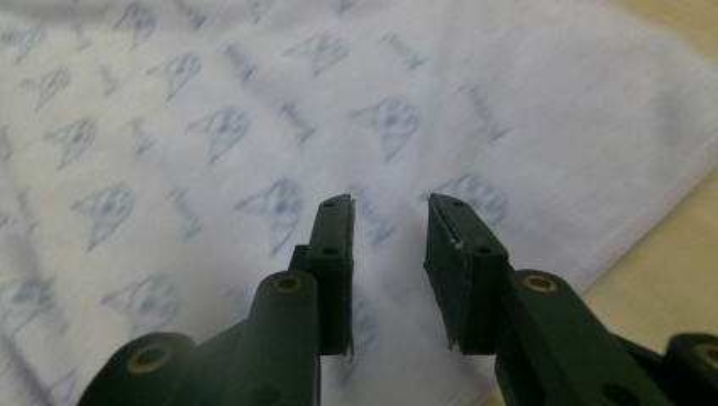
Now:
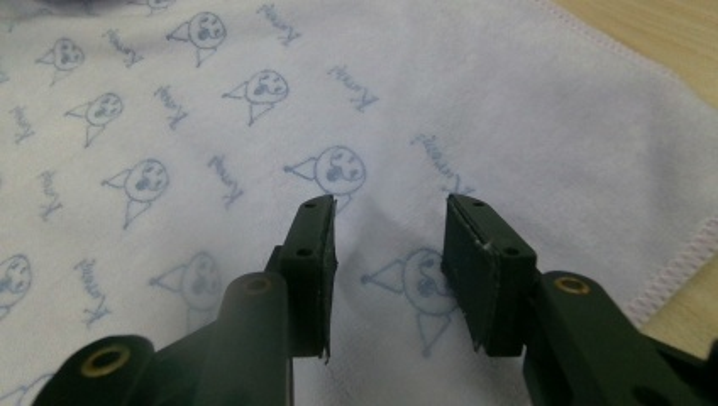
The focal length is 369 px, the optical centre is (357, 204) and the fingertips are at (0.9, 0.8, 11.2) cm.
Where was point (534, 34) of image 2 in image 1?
[556, 7]
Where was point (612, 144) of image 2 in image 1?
[624, 93]
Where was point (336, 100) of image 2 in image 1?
[388, 60]
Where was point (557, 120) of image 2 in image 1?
[577, 76]
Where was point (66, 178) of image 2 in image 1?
[157, 124]
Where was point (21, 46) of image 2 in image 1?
[96, 14]
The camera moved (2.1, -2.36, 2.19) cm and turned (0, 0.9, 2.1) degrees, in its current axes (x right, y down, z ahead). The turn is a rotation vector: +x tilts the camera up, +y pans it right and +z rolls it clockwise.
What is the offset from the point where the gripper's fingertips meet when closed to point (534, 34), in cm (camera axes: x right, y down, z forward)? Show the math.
In image 1: (556, 7)
Lens distortion: small
Without the rotation = (556, 7) rotated by (0, -0.9, -2.1) degrees = (541, 2)
Shift in y = 2 - 34 = -32 px
Pixels from centre = 2 - 204 = -202 px
Depth = (focal length * move down - pixels from centre * move ahead) / shift = (369 * (-2.36) - (-202) * 2.19) / (-32) = (-870.84 - (-442.38)) / (-32) = -428.46 / (-32) = 13.4 cm
Right of the camera = (x - centre x) * depth / focal length = (534 - 357) * 13.4 / 369 = 6.4 cm
Down from the camera = (y - centre y) * depth / focal length = (34 - 204) * 13.4 / 369 = -6.2 cm
From the fingertips = (right, down, depth) - fingertips = (6.4, -6.2, 13.4) - (0.9, 0.8, 11.2) = (5.5, -7.0, 2.2) cm
Between the fingers? no
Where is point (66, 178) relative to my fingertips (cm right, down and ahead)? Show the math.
In image 1: (157, 124)
Lens distortion: small
Without the rotation = (157, 124) rotated by (0, -0.9, -2.1) degrees = (147, 131)
Shift in x = 147 - 66 = 81 px
Pixels from centre = 147 - 357 = -210 px
Depth = (focal length * move right - pixels from centre * move ahead) / shift = (369 * 2.1 - (-210) * 2.19) / 81 = (774.9 - (-459.9)) / 81 = 1234.8 / 81 = 15.2 cm
Right of the camera = (x - centre x) * depth / focal length = (66 - 357) * 15.2 / 369 = -12.0 cm
Down from the camera = (y - centre y) * depth / focal length = (178 - 204) * 15.2 / 369 = -1.1 cm
From the fingertips = (right, down, depth) - fingertips = (-12.0, -1.1, 15.2) - (0.9, 0.8, 11.2) = (-12.9, -1.9, 4.0) cm
Between the fingers? no
